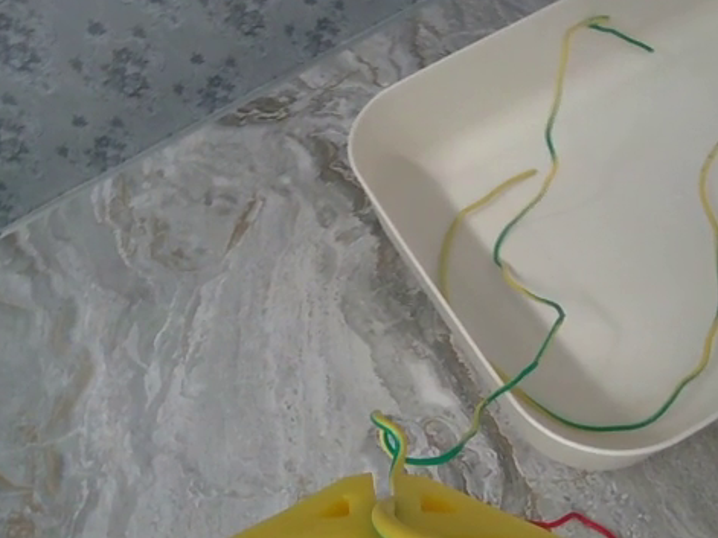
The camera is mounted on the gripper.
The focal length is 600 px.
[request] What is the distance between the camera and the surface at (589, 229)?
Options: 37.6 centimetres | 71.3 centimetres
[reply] 37.6 centimetres
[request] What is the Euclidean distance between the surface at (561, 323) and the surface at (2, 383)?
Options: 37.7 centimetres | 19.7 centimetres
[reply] 37.7 centimetres
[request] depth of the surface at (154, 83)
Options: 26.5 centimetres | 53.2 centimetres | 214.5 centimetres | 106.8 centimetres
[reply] 53.2 centimetres
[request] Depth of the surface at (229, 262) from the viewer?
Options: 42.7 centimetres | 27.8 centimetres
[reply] 42.7 centimetres
